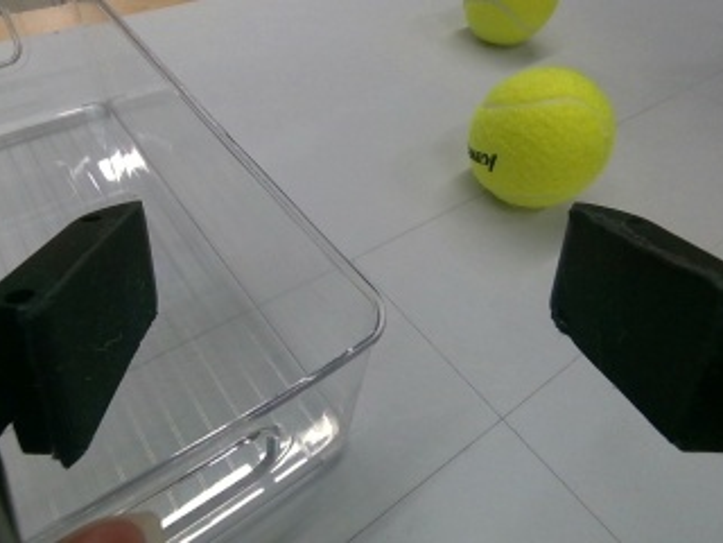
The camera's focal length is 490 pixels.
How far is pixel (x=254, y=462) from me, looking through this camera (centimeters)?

15.9 cm

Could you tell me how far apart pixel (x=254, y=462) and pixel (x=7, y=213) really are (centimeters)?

17.2 cm

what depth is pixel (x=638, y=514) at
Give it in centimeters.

16.8 cm

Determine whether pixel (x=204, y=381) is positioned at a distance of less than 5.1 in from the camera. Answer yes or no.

no

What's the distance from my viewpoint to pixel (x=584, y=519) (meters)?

0.165 m

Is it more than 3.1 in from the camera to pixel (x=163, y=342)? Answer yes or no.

yes

